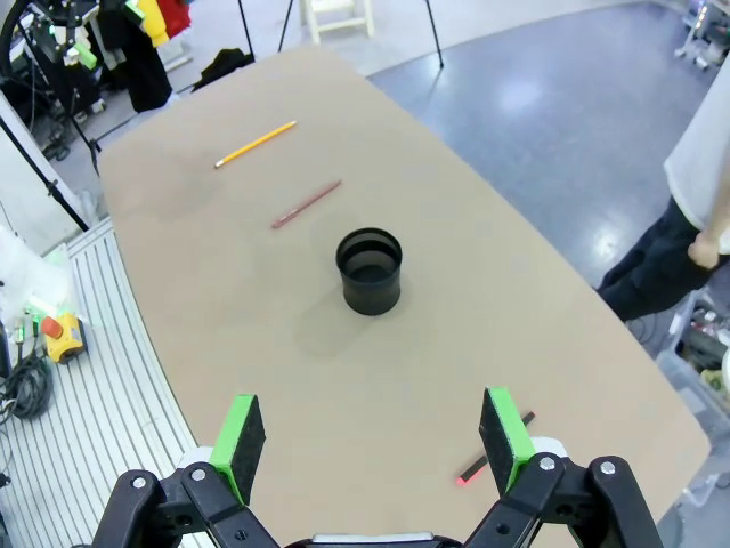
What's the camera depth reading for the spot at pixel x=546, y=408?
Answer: approx. 505 millimetres
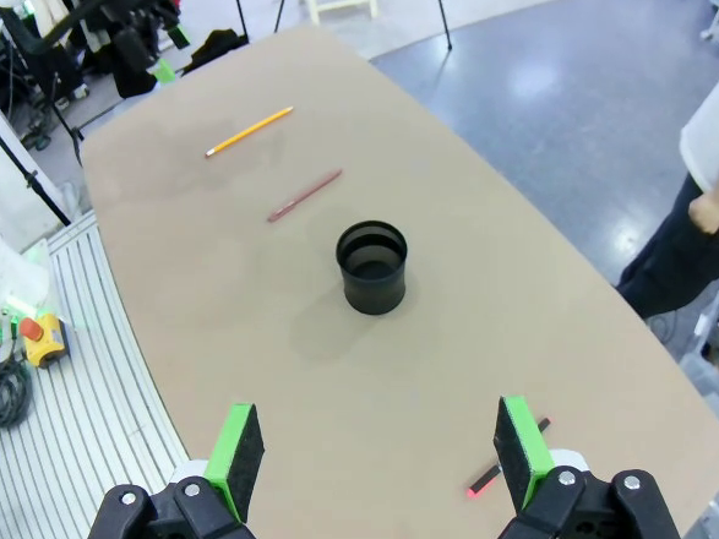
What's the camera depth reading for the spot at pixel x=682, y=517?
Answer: approx. 403 millimetres
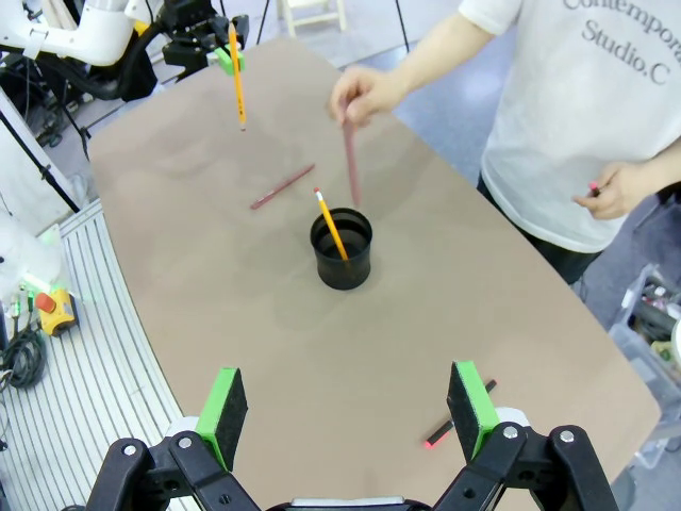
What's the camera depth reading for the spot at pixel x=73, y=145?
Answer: approx. 2139 millimetres
